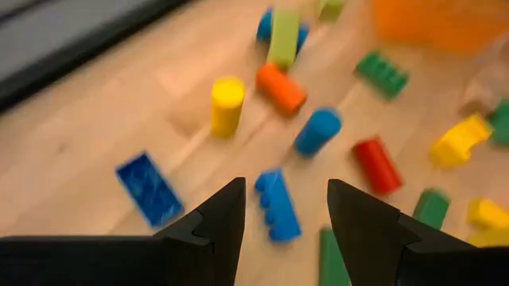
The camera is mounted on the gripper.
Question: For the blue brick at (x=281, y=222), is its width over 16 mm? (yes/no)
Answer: Yes.

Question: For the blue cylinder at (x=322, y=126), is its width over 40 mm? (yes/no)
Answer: No.

